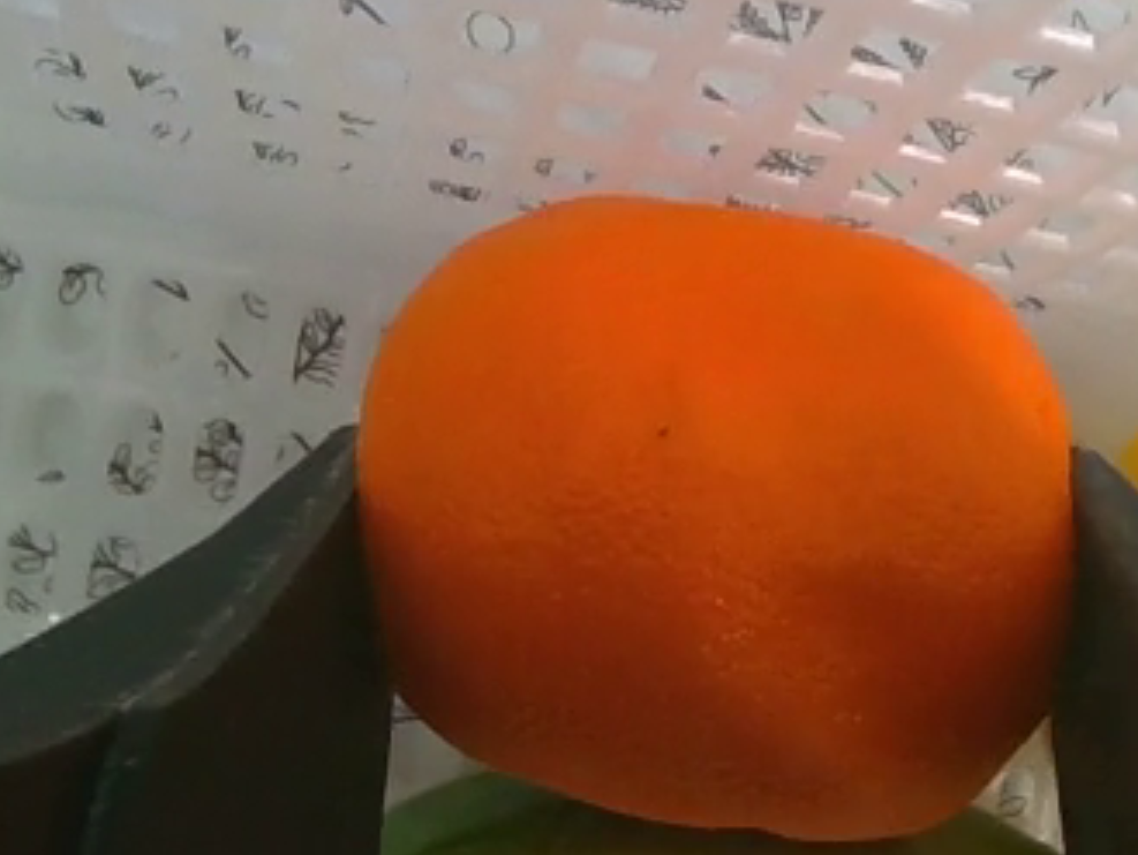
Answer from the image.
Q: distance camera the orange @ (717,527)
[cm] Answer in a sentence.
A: The z-distance from the camera to the orange @ (717,527) is 10.9 cm.
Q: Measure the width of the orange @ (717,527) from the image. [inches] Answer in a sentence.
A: The real-world width of the orange @ (717,527) is close to 2.4 in.
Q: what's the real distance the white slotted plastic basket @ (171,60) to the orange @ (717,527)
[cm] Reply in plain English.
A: Straight-line distance, the white slotted plastic basket @ (171,60) to the orange @ (717,527): 7.4 cm.
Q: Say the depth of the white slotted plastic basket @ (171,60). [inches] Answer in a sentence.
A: In this image, the depth of the white slotted plastic basket @ (171,60) is roughly 5.3 in.
